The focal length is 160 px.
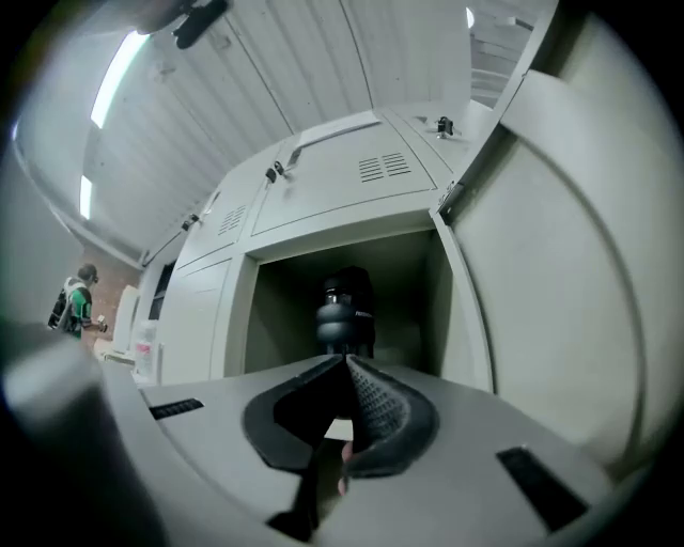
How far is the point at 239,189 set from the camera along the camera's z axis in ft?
1.120

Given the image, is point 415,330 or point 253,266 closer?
point 253,266

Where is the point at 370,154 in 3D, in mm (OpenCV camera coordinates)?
(42, -200, 231)

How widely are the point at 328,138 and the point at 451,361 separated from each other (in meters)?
0.509

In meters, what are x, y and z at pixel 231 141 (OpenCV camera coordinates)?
(-1.142, -1.337, 1.142)

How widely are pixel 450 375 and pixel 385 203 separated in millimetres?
266

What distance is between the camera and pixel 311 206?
0.210m

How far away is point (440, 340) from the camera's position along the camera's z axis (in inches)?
9.87

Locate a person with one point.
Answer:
[76, 299]

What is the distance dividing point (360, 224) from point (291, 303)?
0.642ft

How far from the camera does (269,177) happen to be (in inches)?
9.30

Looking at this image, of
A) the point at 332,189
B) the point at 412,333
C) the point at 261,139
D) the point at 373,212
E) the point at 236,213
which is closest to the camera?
the point at 373,212

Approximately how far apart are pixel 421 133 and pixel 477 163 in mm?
230

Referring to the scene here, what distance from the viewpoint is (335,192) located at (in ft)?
0.684

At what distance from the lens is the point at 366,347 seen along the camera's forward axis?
0.191 m

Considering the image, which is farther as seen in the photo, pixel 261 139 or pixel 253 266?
pixel 261 139

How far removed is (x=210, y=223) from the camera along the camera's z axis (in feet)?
1.049

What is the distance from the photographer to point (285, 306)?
27.3 cm
